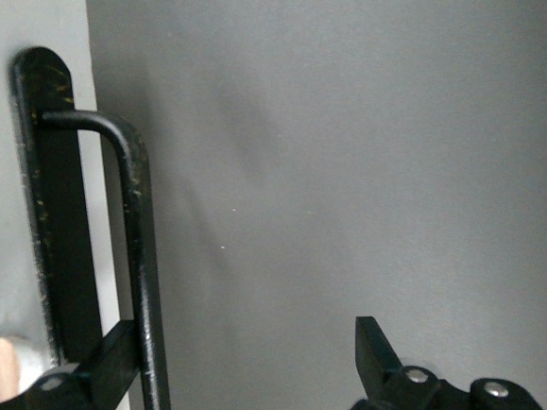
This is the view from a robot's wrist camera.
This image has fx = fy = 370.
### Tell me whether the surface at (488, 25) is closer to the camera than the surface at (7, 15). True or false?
False.

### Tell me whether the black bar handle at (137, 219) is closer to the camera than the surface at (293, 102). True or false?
True.

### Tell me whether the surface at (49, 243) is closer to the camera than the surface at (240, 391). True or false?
True.

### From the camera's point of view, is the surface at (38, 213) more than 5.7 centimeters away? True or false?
True.

